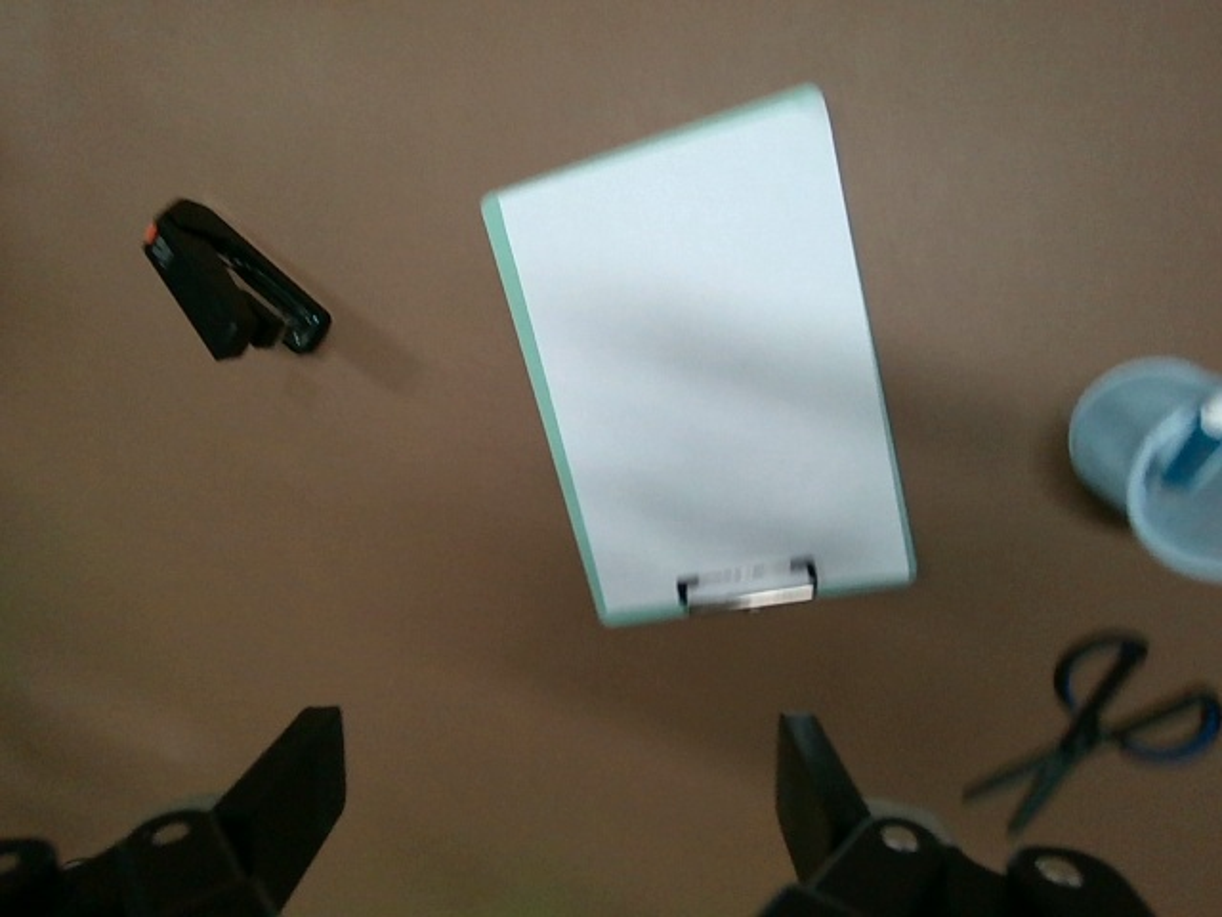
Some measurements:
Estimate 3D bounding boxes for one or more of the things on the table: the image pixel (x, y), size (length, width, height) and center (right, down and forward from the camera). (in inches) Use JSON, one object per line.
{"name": "black stapler", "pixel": [231, 295], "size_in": [5.0, 1.5, 3.5], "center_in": [-10.4, -4.8, 19.9]}

